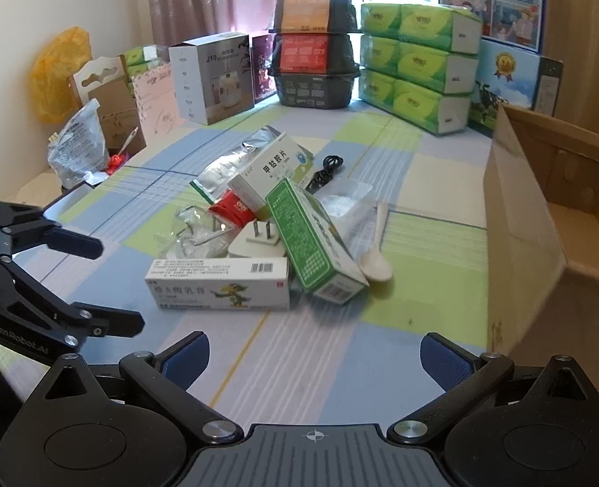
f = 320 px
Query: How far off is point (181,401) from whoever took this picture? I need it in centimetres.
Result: 6.5 cm.
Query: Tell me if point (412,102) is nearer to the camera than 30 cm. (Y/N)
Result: N.
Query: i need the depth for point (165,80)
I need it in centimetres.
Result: About 124.4 cm.
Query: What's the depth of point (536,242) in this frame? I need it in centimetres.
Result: Depth: 16.8 cm.
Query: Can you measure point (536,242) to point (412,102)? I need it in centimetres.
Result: approx 50.0 cm
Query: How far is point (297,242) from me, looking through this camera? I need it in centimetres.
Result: Point (297,242) sits about 26.4 cm away.
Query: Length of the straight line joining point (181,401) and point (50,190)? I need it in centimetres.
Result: Looks like 152.4 cm.
